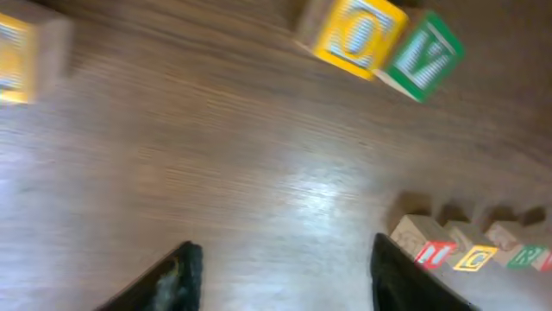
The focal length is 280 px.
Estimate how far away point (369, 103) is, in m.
0.168
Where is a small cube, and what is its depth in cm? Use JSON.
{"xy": [520, 250], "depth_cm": 24.2}
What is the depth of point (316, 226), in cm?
21.5
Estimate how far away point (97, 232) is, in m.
0.176
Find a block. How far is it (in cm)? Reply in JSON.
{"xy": [420, 237], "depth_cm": 21.3}
